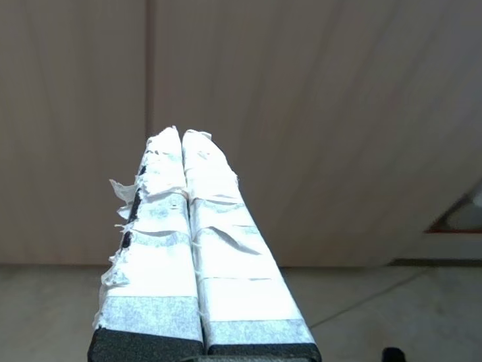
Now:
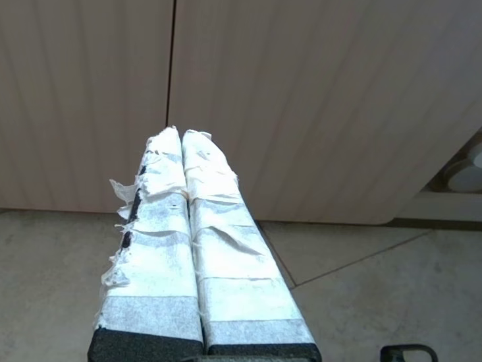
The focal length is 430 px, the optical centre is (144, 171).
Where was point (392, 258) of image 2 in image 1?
[391, 300]
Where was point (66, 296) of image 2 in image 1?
[48, 357]
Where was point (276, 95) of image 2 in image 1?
[265, 153]
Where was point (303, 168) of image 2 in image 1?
[296, 219]
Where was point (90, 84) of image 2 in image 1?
[62, 148]
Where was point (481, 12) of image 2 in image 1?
out of view
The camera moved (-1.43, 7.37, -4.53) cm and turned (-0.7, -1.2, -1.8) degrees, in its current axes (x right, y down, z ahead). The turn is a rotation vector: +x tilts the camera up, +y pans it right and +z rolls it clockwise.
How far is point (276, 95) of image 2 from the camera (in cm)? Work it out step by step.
Same point in image 1: (265, 153)
Lens distortion: small
With the camera's turn undone = (265, 153) rotated by (0.7, 1.2, 1.8) degrees = (275, 152)
Parallax in y = 152 - 95 = 57 px
Pixels from centre = 152 - 171 = -19 px
Depth = (focal length · move down - pixels from centre · move ahead) / parallax = (430 · 7.37 - (-19) · (-4.53)) / 57 = (3169.1 - 86.07) / 57 = 3083.03 / 57 = 54.1 cm
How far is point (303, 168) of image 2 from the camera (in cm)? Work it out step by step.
Same point in image 1: (296, 219)
Lens distortion: small
With the camera's turn undone = (296, 219) rotated by (0.7, 1.2, 1.8) degrees = (304, 219)
Parallax in y = 219 - 168 = 51 px
Pixels from centre = 219 - 171 = 48 px
Depth = (focal length · move down - pixels from centre · move ahead) / parallax = (430 · 7.37 - 48 · (-4.53)) / 51 = (3169.1 - (-217.44)) / 51 = 3386.54 / 51 = 66.4 cm
